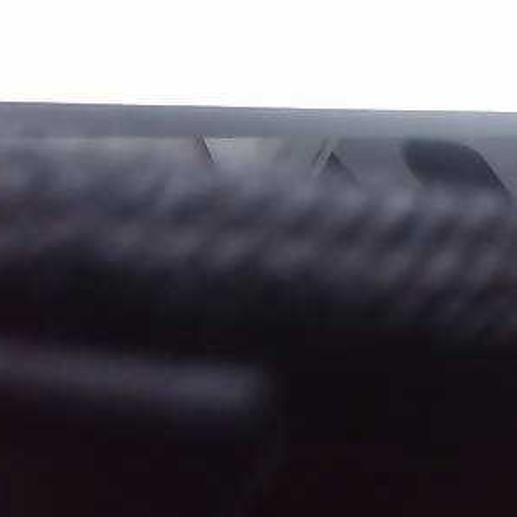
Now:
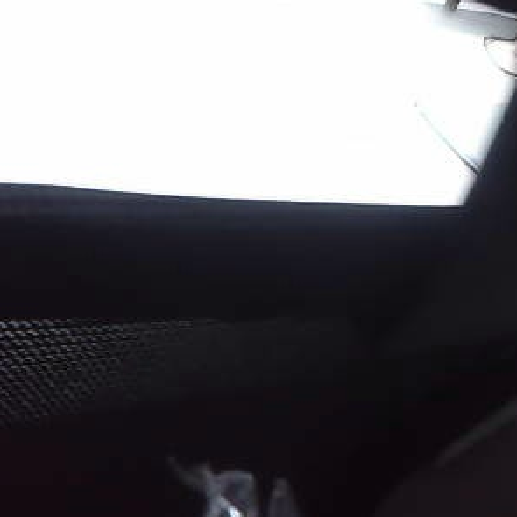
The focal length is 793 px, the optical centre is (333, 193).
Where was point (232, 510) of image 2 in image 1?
on the gripper
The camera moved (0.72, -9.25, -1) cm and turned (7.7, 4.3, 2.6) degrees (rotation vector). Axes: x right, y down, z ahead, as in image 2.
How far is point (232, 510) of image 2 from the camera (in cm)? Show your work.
In image 1: it moves with the camera, so can't triangulate
Estimated depth ≈ 8.7 cm
